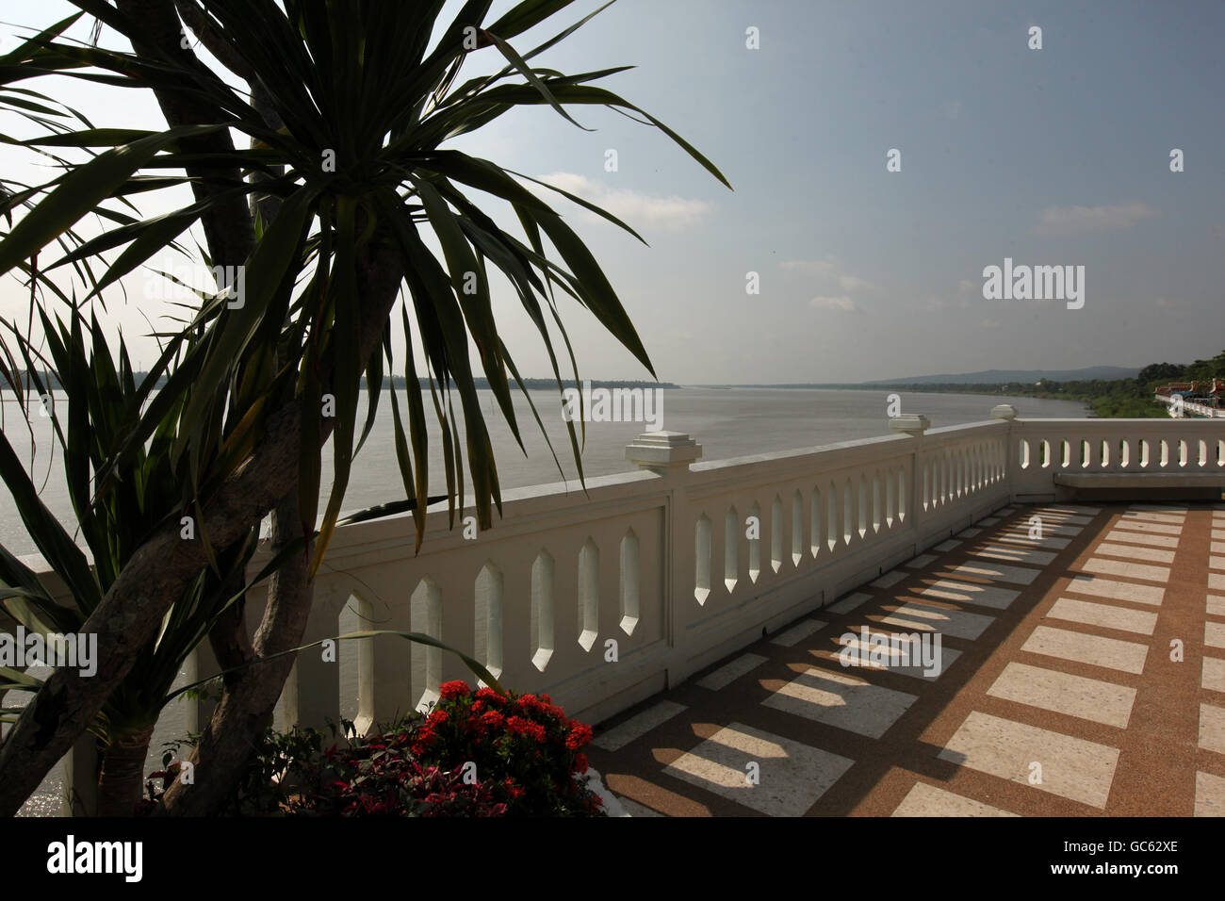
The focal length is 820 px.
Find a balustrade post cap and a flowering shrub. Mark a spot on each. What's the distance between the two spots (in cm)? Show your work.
Balustrade post cap: pixel (662, 450), depth ≈ 385.3 cm
Flowering shrub: pixel (428, 766), depth ≈ 207.3 cm
Gap in the image plane ≈ 106.3 cm
Depth gap = 385.3 - 207.3 = 178.0 cm
Total distance = √(gap in the image plane² + depth gap²) = √(106.3² + 178.0²) = 207.3 cm
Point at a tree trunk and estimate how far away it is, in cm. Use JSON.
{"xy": [252, 680], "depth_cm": 197.5}
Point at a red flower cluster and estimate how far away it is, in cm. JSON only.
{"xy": [510, 746], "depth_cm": 214.7}
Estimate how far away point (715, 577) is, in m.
4.314
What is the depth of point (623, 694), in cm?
370.8
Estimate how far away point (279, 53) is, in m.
1.652
